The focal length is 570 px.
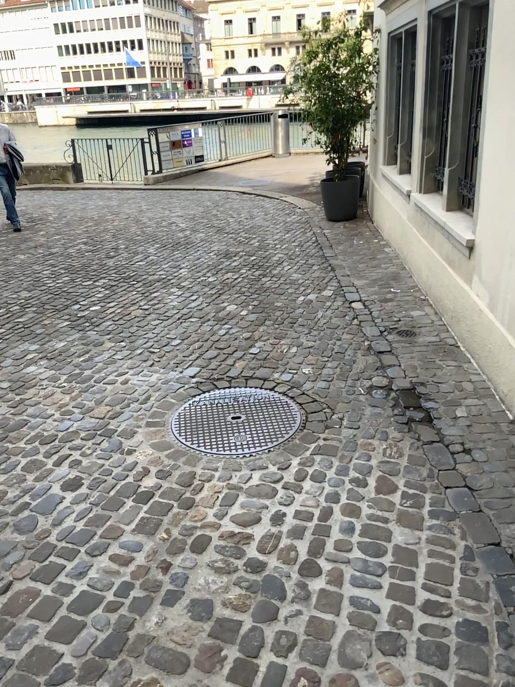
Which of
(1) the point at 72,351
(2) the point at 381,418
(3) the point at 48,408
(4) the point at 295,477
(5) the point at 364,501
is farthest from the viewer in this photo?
(1) the point at 72,351

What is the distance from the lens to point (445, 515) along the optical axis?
7.40 ft

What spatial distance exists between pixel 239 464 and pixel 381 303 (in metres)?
2.47

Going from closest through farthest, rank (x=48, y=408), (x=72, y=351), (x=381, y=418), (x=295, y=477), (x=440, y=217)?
(x=295, y=477)
(x=381, y=418)
(x=48, y=408)
(x=72, y=351)
(x=440, y=217)

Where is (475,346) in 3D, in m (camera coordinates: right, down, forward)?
(1.34, 0.06, 3.49)

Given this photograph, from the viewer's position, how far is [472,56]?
4109 millimetres

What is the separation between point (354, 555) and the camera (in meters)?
2.06

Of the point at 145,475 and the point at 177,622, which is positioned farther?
the point at 145,475

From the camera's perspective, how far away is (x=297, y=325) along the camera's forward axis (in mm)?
4285

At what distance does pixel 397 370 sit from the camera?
3.50 meters

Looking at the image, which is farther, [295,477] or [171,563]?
[295,477]

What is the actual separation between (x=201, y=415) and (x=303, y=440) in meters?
0.59

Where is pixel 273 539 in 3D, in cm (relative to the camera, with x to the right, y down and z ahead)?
(7, 77, 215)

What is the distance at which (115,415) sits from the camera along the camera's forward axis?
308cm

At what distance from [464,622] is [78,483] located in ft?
5.36

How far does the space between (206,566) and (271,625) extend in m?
0.34

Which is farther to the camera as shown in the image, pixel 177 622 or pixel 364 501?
pixel 364 501

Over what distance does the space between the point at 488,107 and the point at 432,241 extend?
1.44 m

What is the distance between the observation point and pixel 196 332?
13.7ft

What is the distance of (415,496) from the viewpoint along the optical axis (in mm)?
2365

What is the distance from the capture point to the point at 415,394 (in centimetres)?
320

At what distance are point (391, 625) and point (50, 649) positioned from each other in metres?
1.05

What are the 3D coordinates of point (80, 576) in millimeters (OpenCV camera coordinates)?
(-614, 840, 1988)
